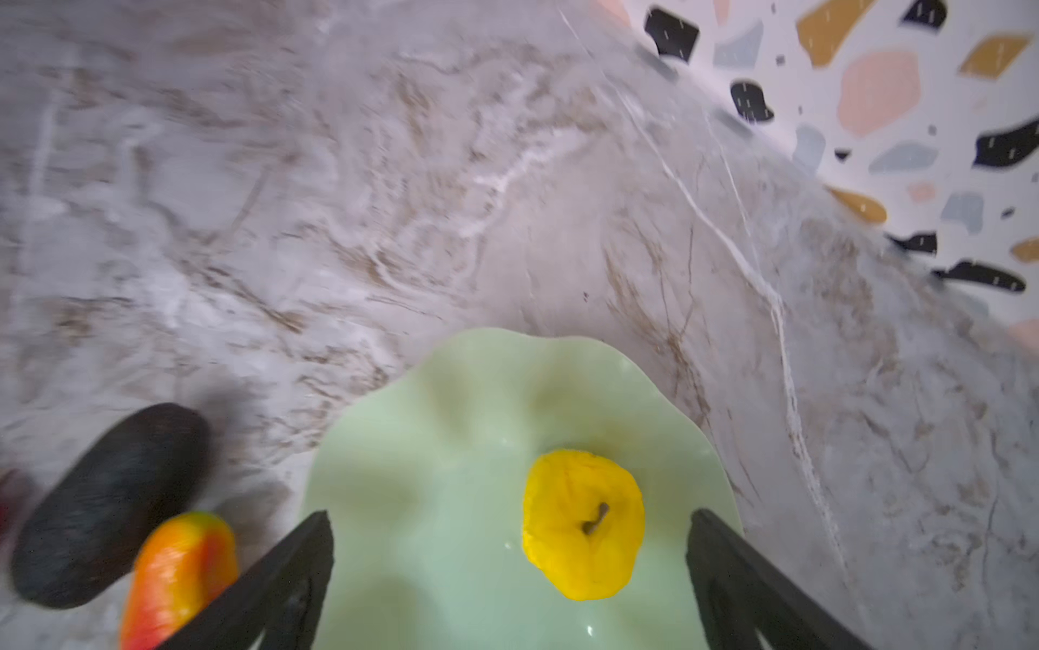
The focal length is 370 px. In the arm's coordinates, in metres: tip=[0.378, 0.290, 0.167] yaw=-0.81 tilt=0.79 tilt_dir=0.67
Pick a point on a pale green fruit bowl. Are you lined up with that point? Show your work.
Pale green fruit bowl: at (423, 461)
Where the gripper would land if lowered straight down: (486, 482)
Offset right in the picture ≈ -0.037 m
Offset up in the picture ≈ 0.012 m
Picture right, in the arm's axes = (cos(yaw), sin(yaw)) = (cos(-0.81), sin(-0.81)) = (0.689, -0.724)
Picture up, in the arm's axes = (-sin(yaw), cos(yaw)) = (0.724, 0.689)
Move = offset right * picture right + offset up * picture up = -0.037 * (0.689, -0.724) + 0.012 * (0.724, 0.689) = (-0.017, 0.035) m
Target = tip + move = (0.378, 0.290) + (-0.017, 0.035) = (0.361, 0.325) m
Length of the move = sqrt((-0.017)^2 + 0.035^2) = 0.039 m
Lined up (within 0.02 m)? 0.039 >= 0.02, so no
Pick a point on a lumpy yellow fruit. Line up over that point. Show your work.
Lumpy yellow fruit: at (582, 497)
Where the gripper would land if lowered straight down: (486, 482)
Offset right in the picture ≈ 0.043 m
Offset up in the picture ≈ -0.002 m
Picture right, in the arm's axes = (cos(yaw), sin(yaw)) = (cos(-0.81), sin(-0.81)) = (0.689, -0.724)
Picture up, in the arm's axes = (-sin(yaw), cos(yaw)) = (0.724, 0.689)
Move = offset right * picture right + offset up * picture up = 0.043 * (0.689, -0.724) + (-0.002) * (0.724, 0.689) = (0.028, -0.033) m
Target = tip + move = (0.378, 0.290) + (0.028, -0.033) = (0.406, 0.257) m
Length of the move = sqrt(0.028^2 + (-0.033)^2) = 0.043 m
Lined up to begin with (within 0.02 m)? 0.043 >= 0.02, so no
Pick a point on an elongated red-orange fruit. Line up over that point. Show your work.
Elongated red-orange fruit: at (185, 567)
Where the gripper would land if lowered straight down: (486, 482)
Offset right in the picture ≈ -0.144 m
Offset up in the picture ≈ -0.032 m
Picture right, in the arm's axes = (cos(yaw), sin(yaw)) = (cos(-0.81), sin(-0.81)) = (0.689, -0.724)
Picture up, in the arm's axes = (-sin(yaw), cos(yaw)) = (0.724, 0.689)
Move = offset right * picture right + offset up * picture up = -0.144 * (0.689, -0.724) + (-0.032) * (0.724, 0.689) = (-0.122, 0.082) m
Target = tip + move = (0.378, 0.290) + (-0.122, 0.082) = (0.256, 0.372) m
Length of the move = sqrt((-0.122)^2 + 0.082^2) = 0.147 m
Lined up to begin with (within 0.02 m)? 0.147 >= 0.02, so no
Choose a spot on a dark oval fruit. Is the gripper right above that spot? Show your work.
Dark oval fruit: at (131, 481)
Where the gripper would land if lowered straight down: (486, 482)
Offset right in the picture ≈ -0.176 m
Offset up in the picture ≈ 0.004 m
Picture right, in the arm's axes = (cos(yaw), sin(yaw)) = (cos(-0.81), sin(-0.81)) = (0.689, -0.724)
Picture up, in the arm's axes = (-sin(yaw), cos(yaw)) = (0.724, 0.689)
Move = offset right * picture right + offset up * picture up = -0.176 * (0.689, -0.724) + 0.004 * (0.724, 0.689) = (-0.118, 0.130) m
Target = tip + move = (0.378, 0.290) + (-0.118, 0.130) = (0.260, 0.420) m
Length of the move = sqrt((-0.118)^2 + 0.130^2) = 0.176 m
Lined up (within 0.02 m)? 0.176 >= 0.02, so no
